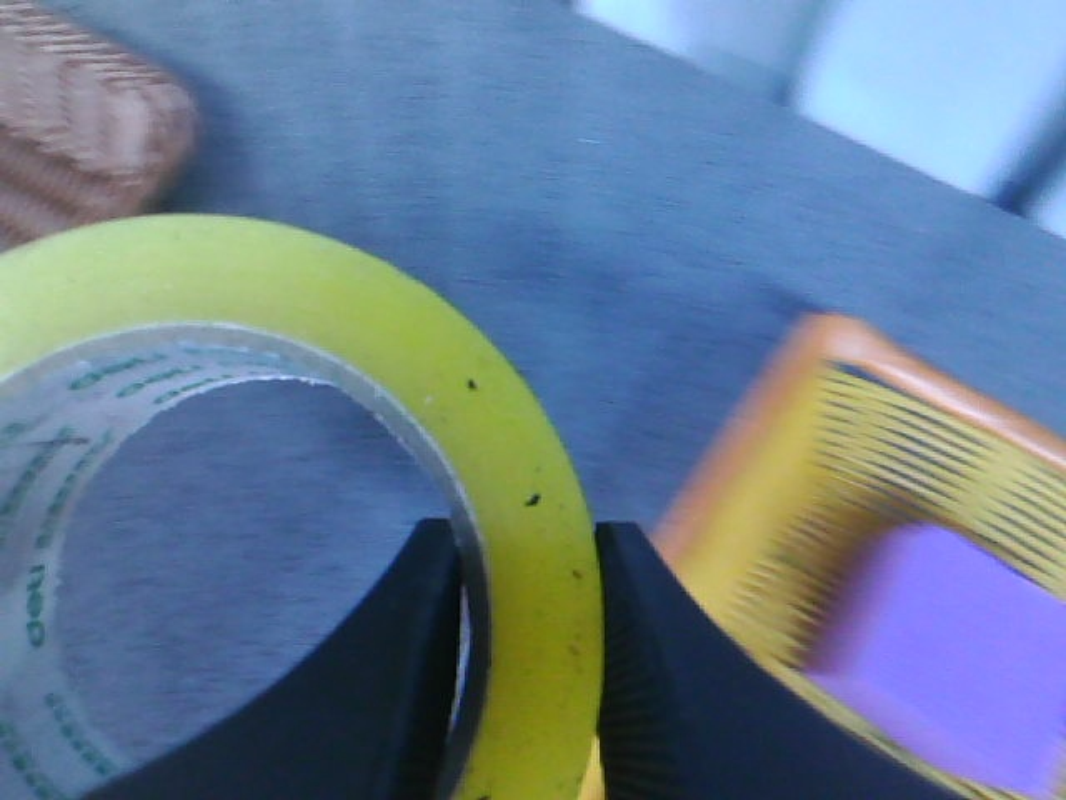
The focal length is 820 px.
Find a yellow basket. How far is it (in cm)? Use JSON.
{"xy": [856, 442], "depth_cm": 33.0}
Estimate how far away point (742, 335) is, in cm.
38.3
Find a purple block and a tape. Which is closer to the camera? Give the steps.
Purple block: at (941, 645), depth ~ 26.9 cm
Tape: at (130, 317), depth ~ 9.3 cm
Compare the depths: 9.3 < 26.9
Answer: tape
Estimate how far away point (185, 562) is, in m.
0.332
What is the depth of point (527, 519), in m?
0.099
